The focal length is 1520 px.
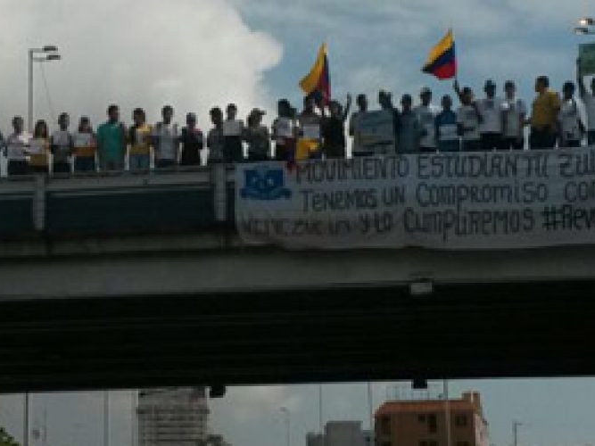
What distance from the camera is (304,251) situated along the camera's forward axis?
64.0 ft

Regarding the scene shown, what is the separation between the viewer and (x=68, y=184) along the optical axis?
2011cm

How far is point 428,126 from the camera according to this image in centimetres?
2049

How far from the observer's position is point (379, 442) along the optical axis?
78170mm

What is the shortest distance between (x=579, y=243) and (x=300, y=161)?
148 inches

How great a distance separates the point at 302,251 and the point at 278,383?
14392mm

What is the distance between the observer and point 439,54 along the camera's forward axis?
23.4 metres

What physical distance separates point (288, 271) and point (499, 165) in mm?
3022

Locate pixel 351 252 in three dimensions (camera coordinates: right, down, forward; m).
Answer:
(0.69, 0.38, 19.46)

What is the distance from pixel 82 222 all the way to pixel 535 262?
5899 mm

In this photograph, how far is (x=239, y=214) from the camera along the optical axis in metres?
19.5

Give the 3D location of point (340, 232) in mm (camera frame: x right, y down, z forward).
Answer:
(546, 120, 19334)

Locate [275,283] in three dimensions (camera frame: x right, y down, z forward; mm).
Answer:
(-287, 775, 19498)

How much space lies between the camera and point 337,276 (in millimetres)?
19428

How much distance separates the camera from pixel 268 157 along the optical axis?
822 inches

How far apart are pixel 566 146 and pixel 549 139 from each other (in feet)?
0.91

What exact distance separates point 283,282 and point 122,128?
12.6ft

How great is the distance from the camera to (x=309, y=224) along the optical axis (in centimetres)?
1938
